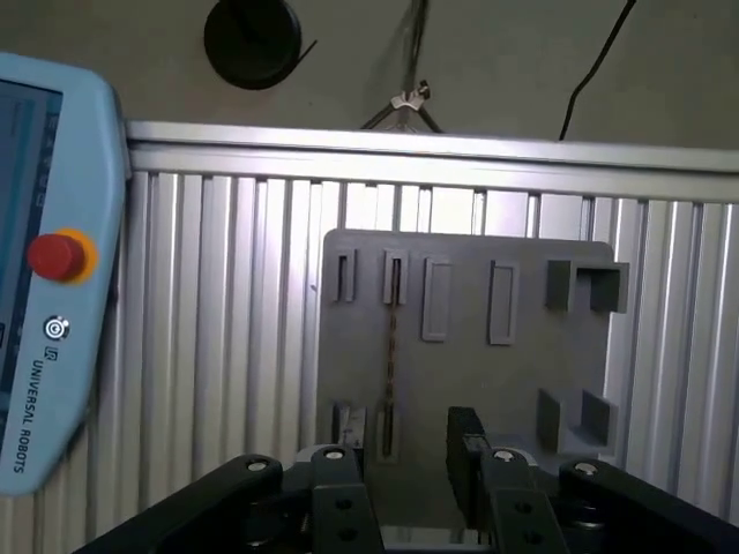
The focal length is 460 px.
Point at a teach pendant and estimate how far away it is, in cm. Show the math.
Position in the image: (46, 290)
Edges: (64, 65), (64, 450)
Apparent size = 450 − 65 = 385 px
Real size ≈ 25.9 cm
Depth = focal length × real size / apparent size = 460 × 25.9 / 385 = 30.9 cm
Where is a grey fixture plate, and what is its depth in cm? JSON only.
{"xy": [462, 382], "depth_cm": 32.8}
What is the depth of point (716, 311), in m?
0.331
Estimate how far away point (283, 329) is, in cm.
33.5
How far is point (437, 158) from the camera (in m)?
0.330
